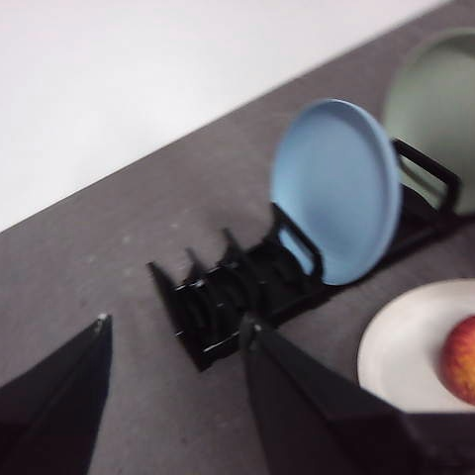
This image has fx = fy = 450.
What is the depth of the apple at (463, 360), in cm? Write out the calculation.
Real size ≈ 6.6 cm
Edges: (463, 321), (463, 399)
Apparent size = 399 − 321 = 78 px
Distance from the camera = focal length × real size / apparent size = 450 × 6.6 / 78 = 38.1 cm
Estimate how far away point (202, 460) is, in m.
0.450
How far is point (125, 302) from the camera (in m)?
0.632
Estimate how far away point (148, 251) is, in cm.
68.7
